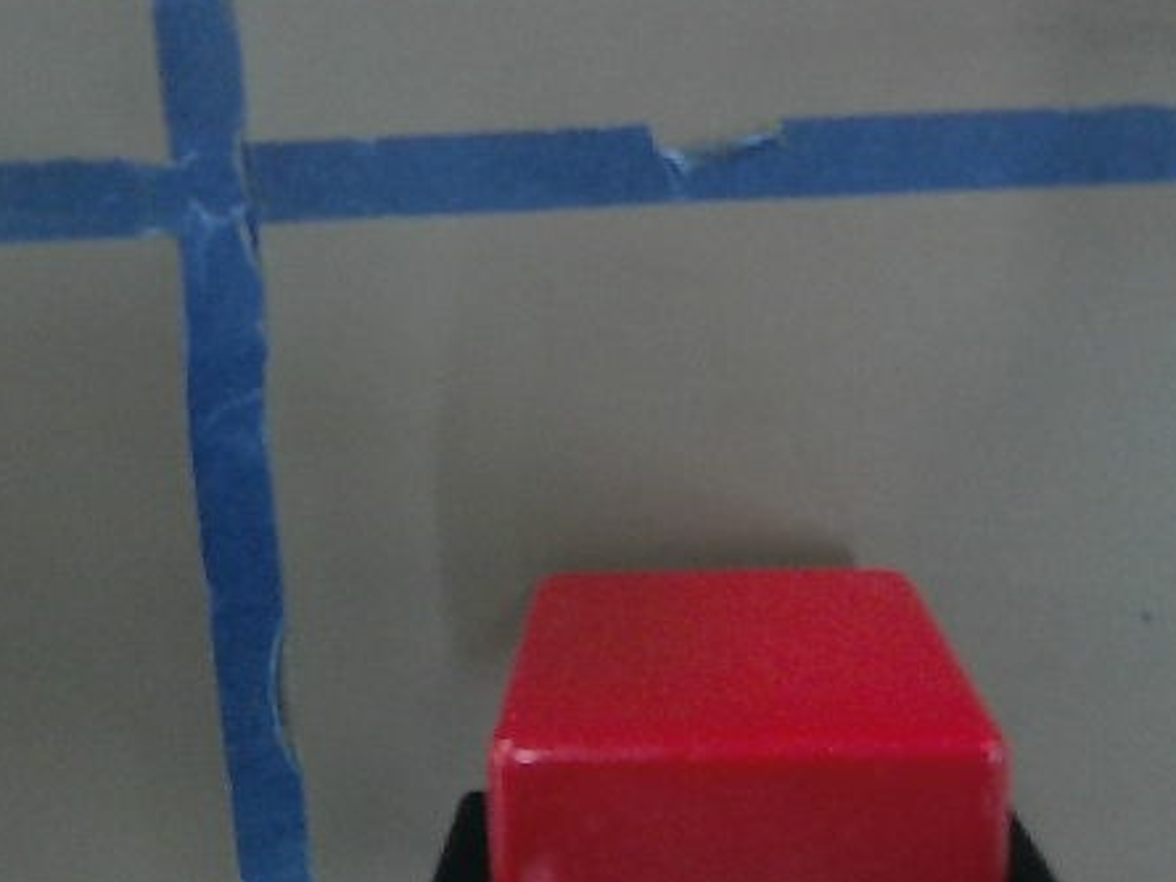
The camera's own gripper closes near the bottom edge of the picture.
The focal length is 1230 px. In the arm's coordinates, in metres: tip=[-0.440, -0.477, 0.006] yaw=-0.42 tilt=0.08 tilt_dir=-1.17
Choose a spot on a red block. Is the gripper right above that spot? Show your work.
Red block: pixel (754, 767)
Spot straight below the gripper: (712, 809)
Offset right in the image ≈ -0.002 m
Offset up in the image ≈ 0.031 m
Image right, in the arm's axes = (cos(yaw), sin(yaw)) = (cos(-0.42), sin(-0.42)) = (0.913, -0.408)
Image up, in the arm's axes = (-sin(yaw), cos(yaw)) = (0.408, 0.913)
Move = offset right × image right + offset up × image up = -0.002 × (0.913, -0.408) + 0.031 × (0.408, 0.913) = (0.011, 0.029) m
New position = tip + move = (-0.440, -0.477) + (0.011, 0.029) = (-0.429, -0.448) m
Length of the move = √(0.011² + 0.029²) = 0.031 m
Lined up (within 0.02 m)? 0.031 ≥ 0.02, so no
